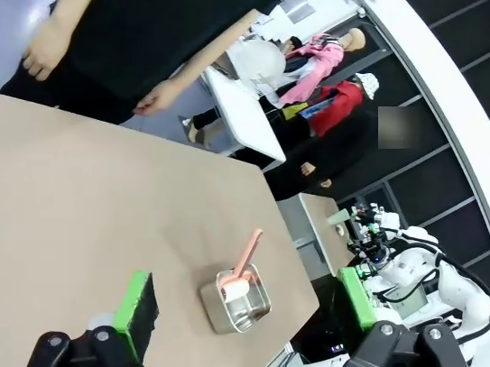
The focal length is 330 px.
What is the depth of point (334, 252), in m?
2.150
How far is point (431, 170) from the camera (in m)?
3.447
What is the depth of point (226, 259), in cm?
76.9
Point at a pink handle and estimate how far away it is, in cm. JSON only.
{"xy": [253, 243], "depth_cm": 65.7}
